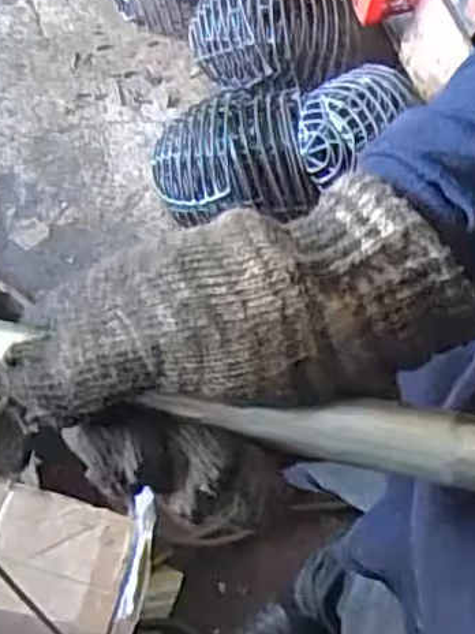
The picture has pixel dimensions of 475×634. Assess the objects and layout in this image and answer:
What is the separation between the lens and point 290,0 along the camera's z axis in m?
1.324

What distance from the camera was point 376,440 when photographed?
10.24 inches

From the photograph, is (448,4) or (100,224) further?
(100,224)

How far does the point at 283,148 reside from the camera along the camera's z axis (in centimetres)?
121.3

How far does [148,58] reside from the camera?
1426 millimetres

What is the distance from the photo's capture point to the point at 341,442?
0.855 ft

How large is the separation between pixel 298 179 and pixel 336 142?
85 millimetres

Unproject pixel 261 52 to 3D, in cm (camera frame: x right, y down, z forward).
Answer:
(4.1, -44.5, 128.9)

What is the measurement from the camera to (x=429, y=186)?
0.257 meters

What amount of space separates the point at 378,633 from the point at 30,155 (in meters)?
0.988

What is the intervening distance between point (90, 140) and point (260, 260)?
1195 millimetres

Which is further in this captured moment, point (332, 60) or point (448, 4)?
point (332, 60)

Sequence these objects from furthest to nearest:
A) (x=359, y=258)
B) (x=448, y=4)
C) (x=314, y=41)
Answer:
(x=314, y=41) > (x=448, y=4) > (x=359, y=258)

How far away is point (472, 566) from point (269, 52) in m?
1.129

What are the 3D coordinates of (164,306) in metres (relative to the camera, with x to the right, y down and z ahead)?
(-0.022, -0.003, 0.238)

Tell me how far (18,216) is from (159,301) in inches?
44.67

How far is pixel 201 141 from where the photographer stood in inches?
48.82

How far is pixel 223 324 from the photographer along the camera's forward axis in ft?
0.768

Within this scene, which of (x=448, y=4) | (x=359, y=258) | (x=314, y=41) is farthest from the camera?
(x=314, y=41)

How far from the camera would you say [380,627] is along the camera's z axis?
2.110 feet

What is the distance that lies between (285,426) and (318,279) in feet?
0.166

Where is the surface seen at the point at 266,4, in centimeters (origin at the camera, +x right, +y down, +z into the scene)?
(5.1, -53.3, 129.8)
